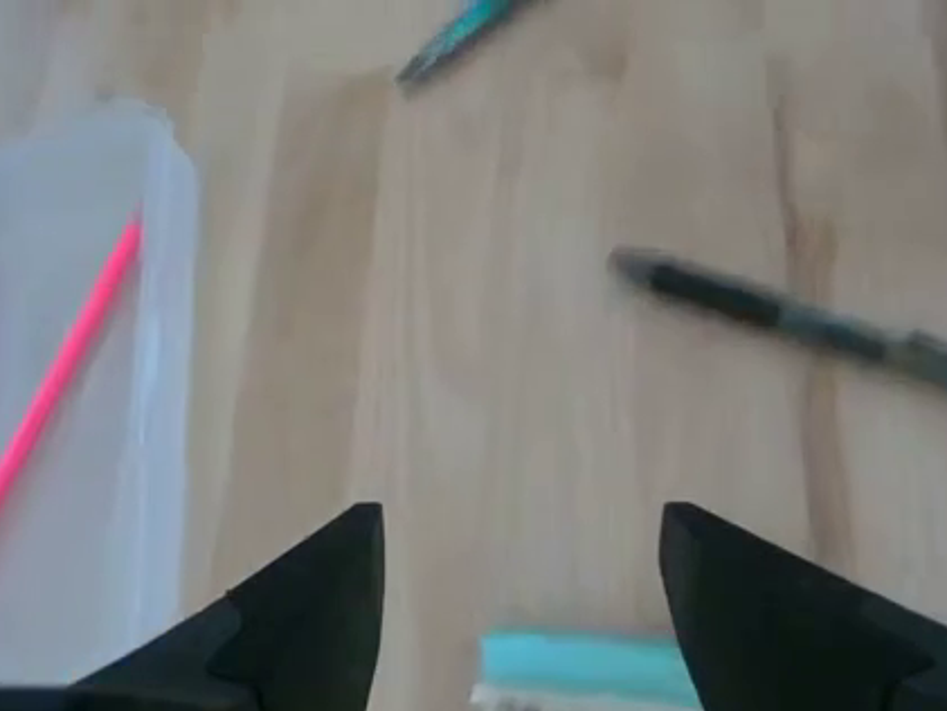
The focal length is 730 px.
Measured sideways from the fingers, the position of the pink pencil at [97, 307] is 0.155 meters left.
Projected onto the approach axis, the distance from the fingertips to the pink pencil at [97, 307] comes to 0.189 meters.
